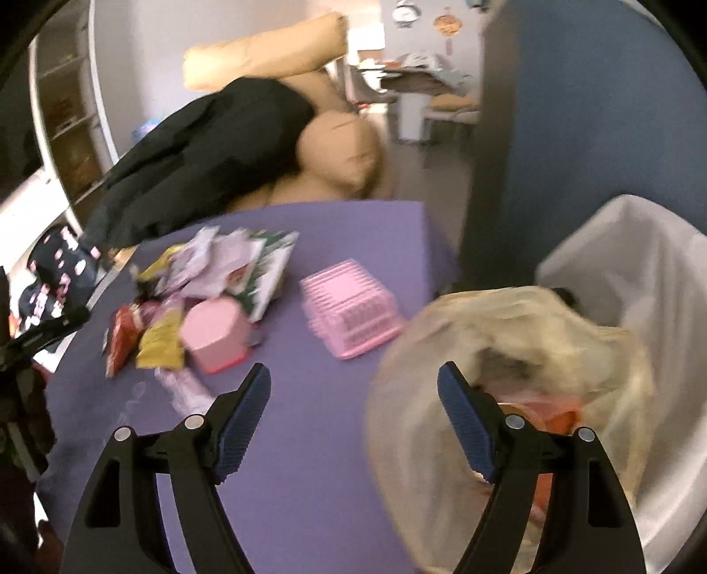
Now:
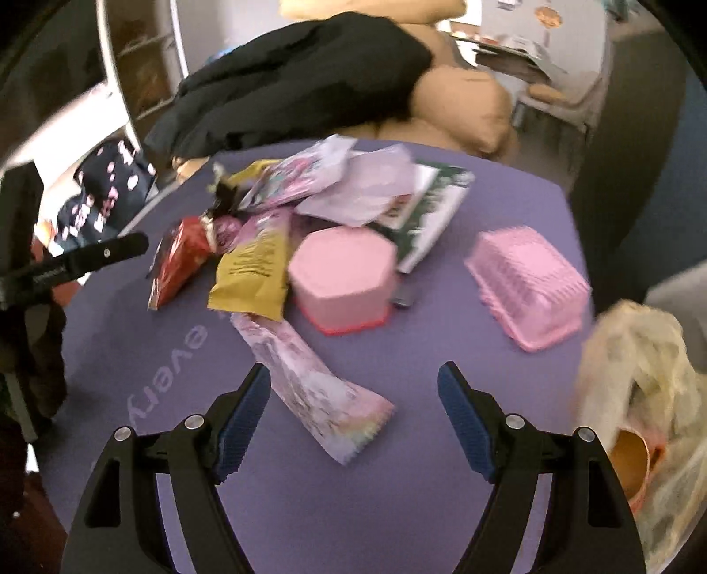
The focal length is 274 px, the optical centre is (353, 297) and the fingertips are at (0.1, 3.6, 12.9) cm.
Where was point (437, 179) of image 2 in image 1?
[264, 249]
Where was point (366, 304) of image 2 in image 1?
[223, 349]
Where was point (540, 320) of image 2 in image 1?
[339, 336]
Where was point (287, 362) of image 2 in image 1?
[183, 392]
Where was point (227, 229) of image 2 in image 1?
[149, 312]
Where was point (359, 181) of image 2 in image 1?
[220, 262]
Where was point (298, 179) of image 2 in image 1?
[185, 267]
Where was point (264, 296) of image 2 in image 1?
[169, 354]
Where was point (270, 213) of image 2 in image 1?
[172, 295]
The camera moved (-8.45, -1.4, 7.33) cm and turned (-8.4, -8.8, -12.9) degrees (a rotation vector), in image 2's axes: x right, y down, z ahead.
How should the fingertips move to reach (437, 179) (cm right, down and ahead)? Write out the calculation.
Same point in image 1: (264, 249)
Lens distortion: too large to triangulate
Depth by eye ≈ 16.4 cm
Right of the camera ≈ 5.6 cm
Down from the camera ≈ -7.8 cm
From the fingertips = (right, down, depth) - fingertips = (5.6, -7.8, 16.4) - (0.1, 3.6, 12.9) = (5.5, -11.4, 3.5) cm
If I closed now, would that point be between the fingertips? no
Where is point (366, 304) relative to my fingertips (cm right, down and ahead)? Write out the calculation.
Same point in image 1: (223, 349)
Lens distortion: too large to triangulate
Depth by eye ≈ 14.7 cm
Right of the camera = (x - centre x) * depth / focal length = (366 - 353) * 14.7 / 274 = 0.7 cm
Down from the camera = (y - centre y) * depth / focal length = (304 - 297) * 14.7 / 274 = 0.4 cm
From the fingertips = (right, down, depth) - fingertips = (0.7, 0.4, 14.7) - (0.1, 3.6, 12.9) = (0.6, -3.2, 1.8) cm
If I closed now, would that point be between the fingertips? no
